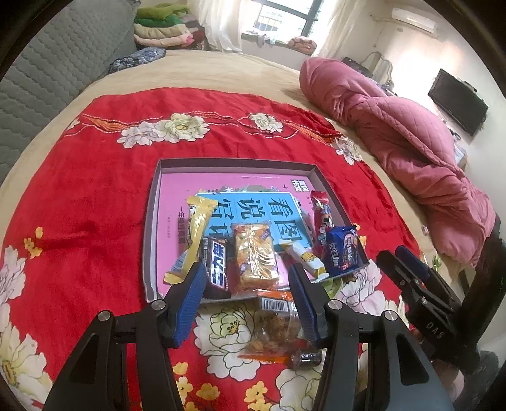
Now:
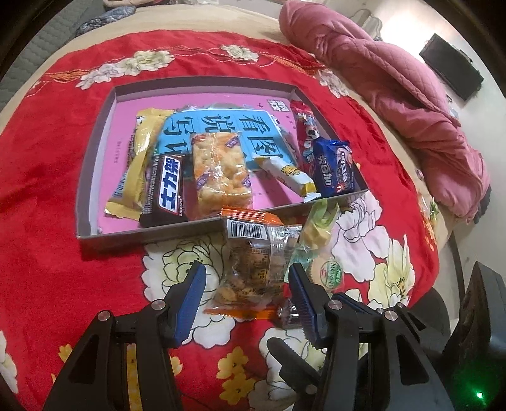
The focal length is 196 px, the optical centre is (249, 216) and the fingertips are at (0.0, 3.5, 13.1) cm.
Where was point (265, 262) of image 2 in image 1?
[285, 326]
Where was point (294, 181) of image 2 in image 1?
[309, 266]
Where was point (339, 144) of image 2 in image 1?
[348, 229]
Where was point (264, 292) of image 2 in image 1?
[283, 345]
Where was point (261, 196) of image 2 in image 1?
[284, 275]
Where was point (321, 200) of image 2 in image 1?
[328, 279]
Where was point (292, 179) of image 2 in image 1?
[308, 265]
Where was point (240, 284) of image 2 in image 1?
[267, 339]
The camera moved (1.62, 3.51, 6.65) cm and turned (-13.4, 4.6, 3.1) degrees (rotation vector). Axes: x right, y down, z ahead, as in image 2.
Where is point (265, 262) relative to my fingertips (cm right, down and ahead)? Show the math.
Match in image 1: (285, 326)
Lens distortion: too large to triangulate
Depth ≈ 13.3 cm
Right of the camera = (x - centre x) × depth / focal length = (265 - 249) × 13.3 / 196 = 1.1 cm
Down from the camera = (y - centre y) × depth / focal length = (262 - 216) × 13.3 / 196 = 3.1 cm
Offset = (right, down, depth) - fingertips = (1.1, 3.1, 13.3) - (0.0, 3.5, 13.1) = (1.1, -0.4, 0.2) cm
Between the fingers? yes
